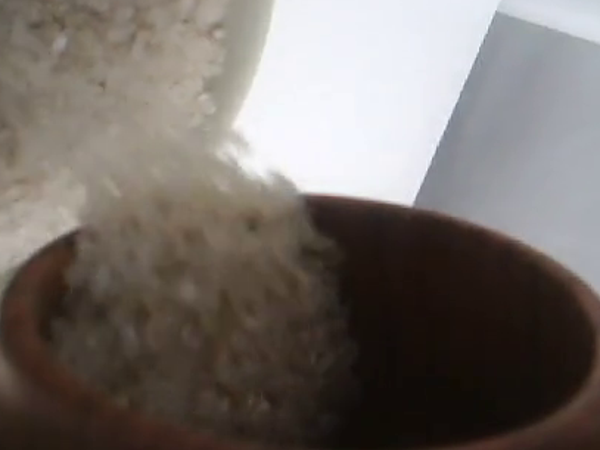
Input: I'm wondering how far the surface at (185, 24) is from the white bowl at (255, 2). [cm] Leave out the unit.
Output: 1.8
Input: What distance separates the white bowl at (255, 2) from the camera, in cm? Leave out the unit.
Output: 15.9
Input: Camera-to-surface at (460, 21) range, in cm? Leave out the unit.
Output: 35.5
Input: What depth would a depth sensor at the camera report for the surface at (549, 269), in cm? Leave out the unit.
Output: 10.5
